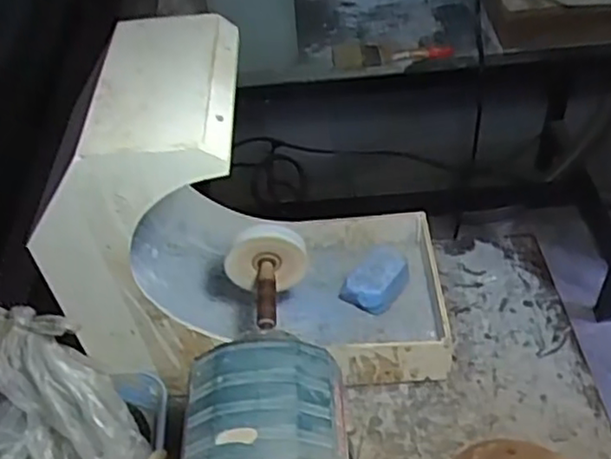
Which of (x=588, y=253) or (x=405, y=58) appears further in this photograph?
(x=588, y=253)

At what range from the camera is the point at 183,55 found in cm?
55.1

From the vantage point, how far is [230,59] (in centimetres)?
58.3

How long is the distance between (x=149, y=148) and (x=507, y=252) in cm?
50.1

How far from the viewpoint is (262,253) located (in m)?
0.670

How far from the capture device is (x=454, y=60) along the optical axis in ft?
3.744

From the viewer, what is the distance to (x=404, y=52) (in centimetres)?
113.9

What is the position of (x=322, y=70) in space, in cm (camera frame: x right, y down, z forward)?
(2.9, -26.3, 113.6)

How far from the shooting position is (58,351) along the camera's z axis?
0.620 m

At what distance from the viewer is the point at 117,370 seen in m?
0.675

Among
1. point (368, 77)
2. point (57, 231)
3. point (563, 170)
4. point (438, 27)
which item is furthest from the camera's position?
point (563, 170)

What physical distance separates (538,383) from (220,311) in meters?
0.349

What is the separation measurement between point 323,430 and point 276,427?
37 millimetres

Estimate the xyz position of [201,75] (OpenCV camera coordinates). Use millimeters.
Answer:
(-82, -121, 537)

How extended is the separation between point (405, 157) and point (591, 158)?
48.9cm

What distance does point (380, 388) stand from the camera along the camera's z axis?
0.710 metres

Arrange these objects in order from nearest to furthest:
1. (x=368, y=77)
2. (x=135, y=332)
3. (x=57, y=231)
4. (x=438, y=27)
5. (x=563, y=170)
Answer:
1. (x=57, y=231)
2. (x=135, y=332)
3. (x=368, y=77)
4. (x=438, y=27)
5. (x=563, y=170)

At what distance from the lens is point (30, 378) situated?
24.43 inches

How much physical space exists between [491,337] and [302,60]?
610 millimetres

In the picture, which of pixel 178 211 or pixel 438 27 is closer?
pixel 178 211

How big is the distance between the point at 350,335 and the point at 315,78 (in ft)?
1.704

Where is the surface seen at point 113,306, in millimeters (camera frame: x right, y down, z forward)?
(-174, 70, 618)

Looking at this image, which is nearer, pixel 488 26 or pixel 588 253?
pixel 488 26
